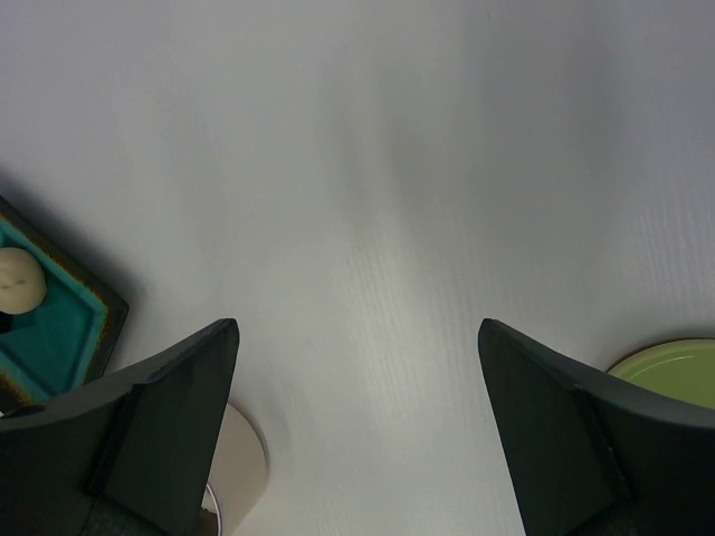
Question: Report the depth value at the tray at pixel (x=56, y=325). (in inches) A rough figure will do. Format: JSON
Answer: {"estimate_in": 16}

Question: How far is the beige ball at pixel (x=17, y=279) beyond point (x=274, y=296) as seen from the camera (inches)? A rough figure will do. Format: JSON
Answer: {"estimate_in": 2}

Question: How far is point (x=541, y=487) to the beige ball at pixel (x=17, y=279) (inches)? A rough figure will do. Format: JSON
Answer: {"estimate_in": 17}

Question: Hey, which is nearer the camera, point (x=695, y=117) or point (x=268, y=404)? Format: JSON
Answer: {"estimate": "point (x=695, y=117)"}

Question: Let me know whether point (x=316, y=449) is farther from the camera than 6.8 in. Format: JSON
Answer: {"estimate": true}

